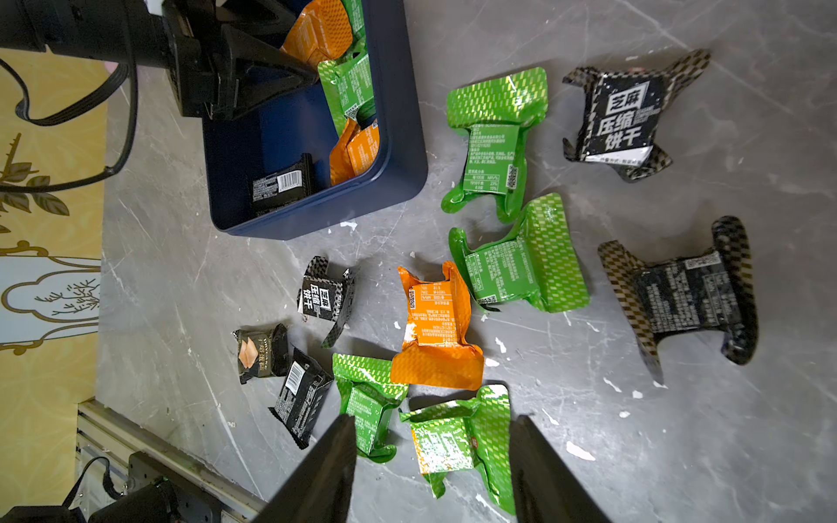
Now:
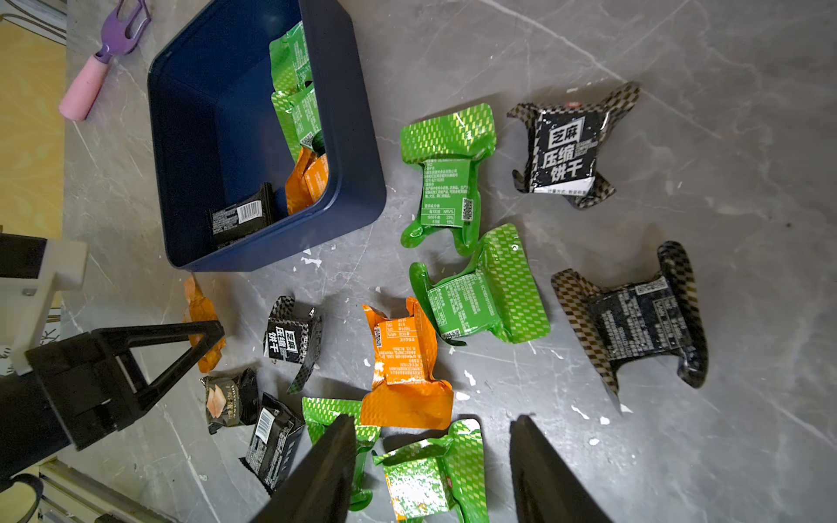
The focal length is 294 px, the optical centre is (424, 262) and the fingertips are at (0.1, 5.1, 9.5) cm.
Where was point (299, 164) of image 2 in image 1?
[343, 136]
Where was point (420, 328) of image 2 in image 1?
[454, 293]
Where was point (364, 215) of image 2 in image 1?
[407, 190]
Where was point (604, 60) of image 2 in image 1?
[670, 27]
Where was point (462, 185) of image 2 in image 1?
[508, 152]
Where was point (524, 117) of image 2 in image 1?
[582, 81]
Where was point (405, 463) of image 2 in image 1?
[432, 421]
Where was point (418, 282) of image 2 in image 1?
[456, 247]
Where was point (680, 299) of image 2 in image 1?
[733, 275]
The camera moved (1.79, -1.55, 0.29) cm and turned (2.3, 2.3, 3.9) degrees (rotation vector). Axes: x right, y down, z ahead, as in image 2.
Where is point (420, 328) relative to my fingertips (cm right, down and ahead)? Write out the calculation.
Same point in image 1: (454, 293)
Lens distortion: small
Corrected for the turn = (454, 293) rotated by (-2.3, -2.3, -3.9) degrees = (445, 303)
Parallax in x = 445 - 420 = 25 px
Pixels from centre = 445 - 424 = 21 px
Depth = (focal length · move right - pixels from centre · move ahead) / parallax = (294 · 1.79 - 21 · 0.29) / 25 = (526.26 - 6.09) / 25 = 520.17 / 25 = 20.8 cm
Right of the camera ≈ -0.3 cm
Down from the camera ≈ 4.3 cm
Offset = (right, down, depth) - fingertips = (-0.3, 4.3, 20.8) - (0.1, 5.1, 9.5) = (-0.4, -0.8, 11.3) cm
Between the fingers? no
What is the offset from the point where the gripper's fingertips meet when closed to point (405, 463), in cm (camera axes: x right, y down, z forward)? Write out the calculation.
Same point in image 1: (432, 421)
Lens distortion: small
Corrected for the turn = (432, 421) rotated by (-2.3, -2.3, -3.9) degrees = (432, 436)
Parallax in x = 432 - 405 = 27 px
Pixels from centre = 432 - 424 = 8 px
Depth = (focal length · move right - pixels from centre · move ahead) / parallax = (294 · 1.79 - 8 · 0.29) / 27 = (526.26 - 2.32) / 27 = 523.94 / 27 = 19.4 cm
Right of the camera ≈ -1.3 cm
Down from the camera ≈ 12.4 cm
Offset = (right, down, depth) - fingertips = (-1.3, 12.4, 19.4) - (0.1, 5.1, 9.5) = (-1.4, 7.3, 9.9) cm
Between the fingers? no
